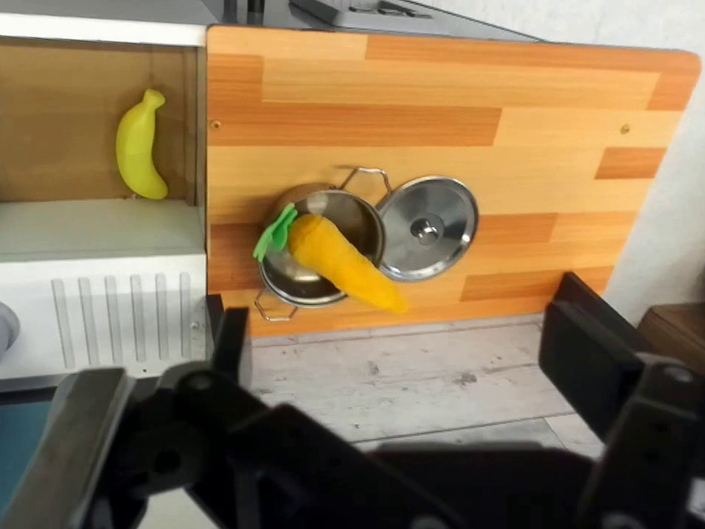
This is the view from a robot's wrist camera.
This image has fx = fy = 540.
Along the viewing direction, how far away is the carrot plush toy at <347, 266>? No need to be exact. About 41 cm
In the actual world, the point at <536, 205> is how far from the silver pot at <291, 279>? No need to be exact. About 23 cm
Tell me which of the wooden counter at <351, 125> and the silver lid at <427, 228> sits nearer to the lens. The wooden counter
